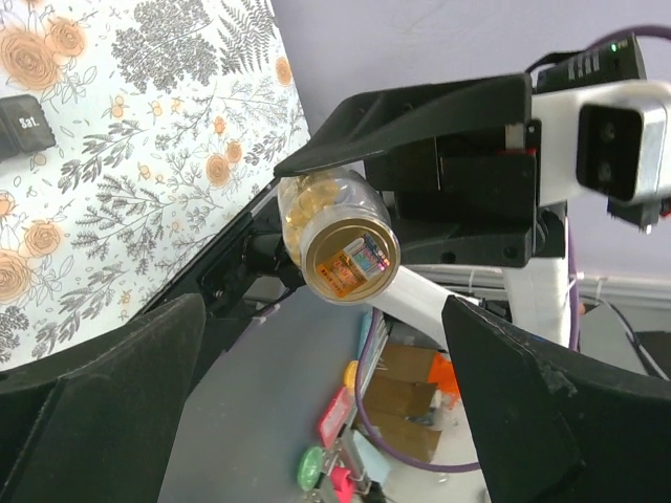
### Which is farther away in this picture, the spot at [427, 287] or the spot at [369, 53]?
The spot at [369, 53].

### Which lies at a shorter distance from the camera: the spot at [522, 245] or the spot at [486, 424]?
The spot at [486, 424].

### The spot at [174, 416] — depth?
Approx. 4.8 inches.

